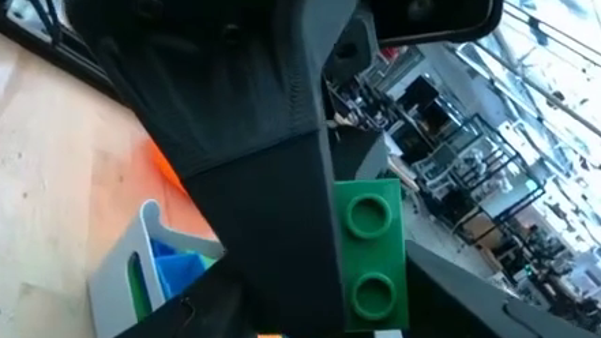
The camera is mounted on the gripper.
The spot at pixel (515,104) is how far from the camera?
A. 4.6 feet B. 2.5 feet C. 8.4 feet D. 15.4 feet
D.
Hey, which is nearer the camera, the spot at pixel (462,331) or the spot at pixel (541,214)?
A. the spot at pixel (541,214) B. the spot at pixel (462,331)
B.
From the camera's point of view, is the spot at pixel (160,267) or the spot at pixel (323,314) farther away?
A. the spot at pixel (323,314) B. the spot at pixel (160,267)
B.
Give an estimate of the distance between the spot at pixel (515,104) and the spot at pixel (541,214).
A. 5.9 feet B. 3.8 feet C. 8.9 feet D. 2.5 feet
B.
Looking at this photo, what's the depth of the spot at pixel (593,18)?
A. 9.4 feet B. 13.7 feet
B.
